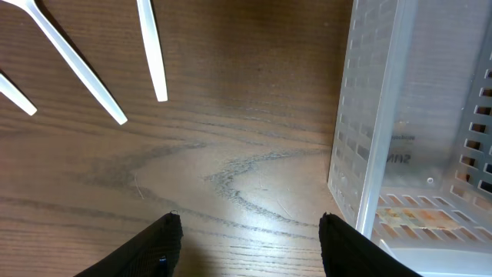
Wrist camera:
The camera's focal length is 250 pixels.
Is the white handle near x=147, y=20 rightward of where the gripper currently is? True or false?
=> false
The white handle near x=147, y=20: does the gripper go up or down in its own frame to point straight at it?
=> The gripper should go up.
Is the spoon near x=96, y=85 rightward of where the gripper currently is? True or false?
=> false
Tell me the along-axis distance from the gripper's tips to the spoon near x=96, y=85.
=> Around 4.8 in to go.
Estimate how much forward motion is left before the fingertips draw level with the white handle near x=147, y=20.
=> Estimated 5.2 in.
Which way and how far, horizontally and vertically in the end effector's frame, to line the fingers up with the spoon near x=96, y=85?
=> Go 4.7 in to the left and 0.9 in up.
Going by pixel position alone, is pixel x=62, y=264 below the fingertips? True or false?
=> True.
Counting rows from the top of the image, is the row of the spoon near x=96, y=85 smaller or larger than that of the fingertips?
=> The row number is smaller for the spoon near x=96, y=85.
